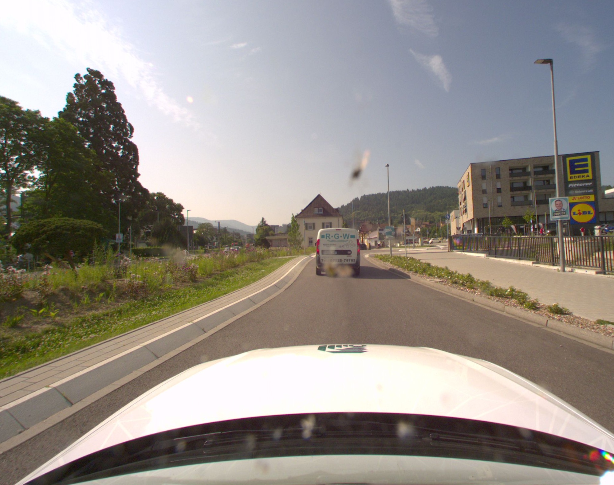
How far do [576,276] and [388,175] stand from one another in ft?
41.8

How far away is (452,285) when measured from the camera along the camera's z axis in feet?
26.9

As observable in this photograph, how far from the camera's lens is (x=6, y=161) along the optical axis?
31973mm

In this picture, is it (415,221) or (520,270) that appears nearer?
(520,270)

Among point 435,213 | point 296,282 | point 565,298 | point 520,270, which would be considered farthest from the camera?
point 435,213

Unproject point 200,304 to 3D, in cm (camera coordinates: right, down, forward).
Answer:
(-206, 120, 622)

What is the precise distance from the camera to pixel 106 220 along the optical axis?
36587mm

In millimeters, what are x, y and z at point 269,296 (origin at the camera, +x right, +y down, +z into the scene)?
(-870, 1323, 7597)

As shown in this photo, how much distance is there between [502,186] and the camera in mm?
59744

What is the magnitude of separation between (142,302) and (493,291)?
27.1 ft

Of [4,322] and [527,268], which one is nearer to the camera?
[4,322]

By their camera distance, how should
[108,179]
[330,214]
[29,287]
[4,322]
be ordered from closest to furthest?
1. [4,322]
2. [29,287]
3. [108,179]
4. [330,214]

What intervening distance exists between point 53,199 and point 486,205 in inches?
2856

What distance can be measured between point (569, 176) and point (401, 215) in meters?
20.8

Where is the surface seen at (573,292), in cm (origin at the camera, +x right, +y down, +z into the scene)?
(646, 121, 659)

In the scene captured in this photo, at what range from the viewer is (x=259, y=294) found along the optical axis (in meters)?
7.43

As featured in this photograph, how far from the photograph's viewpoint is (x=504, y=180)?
59.5m

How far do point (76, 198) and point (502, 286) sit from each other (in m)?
40.7

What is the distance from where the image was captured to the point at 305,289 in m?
8.61

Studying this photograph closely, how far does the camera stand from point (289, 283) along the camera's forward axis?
9.47m

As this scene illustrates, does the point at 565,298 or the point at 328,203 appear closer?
the point at 565,298

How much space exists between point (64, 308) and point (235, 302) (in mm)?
3321

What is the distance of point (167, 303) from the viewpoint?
7.55 meters
